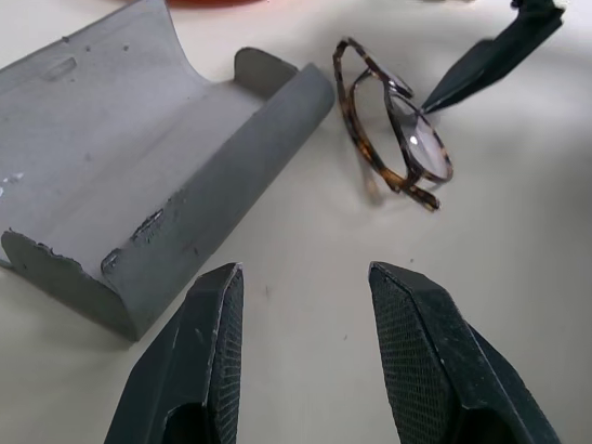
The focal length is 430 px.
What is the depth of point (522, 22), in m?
0.199
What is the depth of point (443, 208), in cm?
19.3
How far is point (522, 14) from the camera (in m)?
0.200
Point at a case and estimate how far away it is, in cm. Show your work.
Location: (106, 184)
Opposite edges: (23, 58), (231, 230)
Span in the image = √((231 - 23)² + (230 - 58)²) = 270 px
Real span ≈ 10.9 cm
Depth = focal length · real span / span in the image = 430 · 10.9 / 270 = 17.4 cm
